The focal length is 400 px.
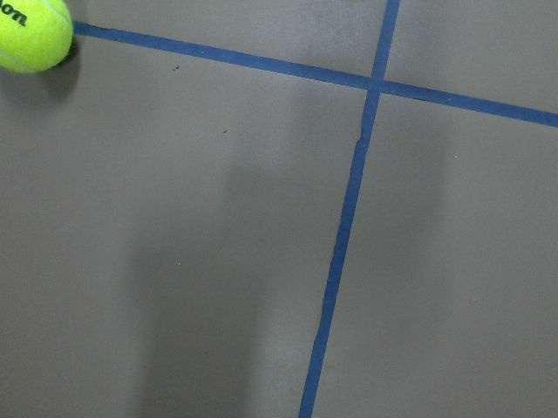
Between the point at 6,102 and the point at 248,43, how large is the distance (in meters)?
0.205

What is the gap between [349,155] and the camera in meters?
0.318

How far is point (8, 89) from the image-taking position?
0.331m

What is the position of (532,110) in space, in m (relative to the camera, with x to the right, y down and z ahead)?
(0.196, -0.076, 0.312)

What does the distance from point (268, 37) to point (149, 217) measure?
0.173 metres

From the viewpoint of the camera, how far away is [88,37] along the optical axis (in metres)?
0.328

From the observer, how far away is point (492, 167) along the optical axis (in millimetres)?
313

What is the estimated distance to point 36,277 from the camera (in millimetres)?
328

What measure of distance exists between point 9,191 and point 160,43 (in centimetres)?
17.4

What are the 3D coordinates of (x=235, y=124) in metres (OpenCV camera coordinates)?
(-0.035, -0.067, 0.322)

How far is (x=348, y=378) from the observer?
315mm

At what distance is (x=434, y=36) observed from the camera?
317 millimetres

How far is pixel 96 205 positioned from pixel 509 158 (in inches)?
12.96

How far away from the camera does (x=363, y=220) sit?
0.317m

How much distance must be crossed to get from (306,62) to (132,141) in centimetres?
15.4

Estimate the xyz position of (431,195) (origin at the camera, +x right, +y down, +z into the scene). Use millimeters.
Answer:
(118, -10, 315)

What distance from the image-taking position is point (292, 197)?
31.9 centimetres

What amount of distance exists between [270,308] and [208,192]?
10.5cm
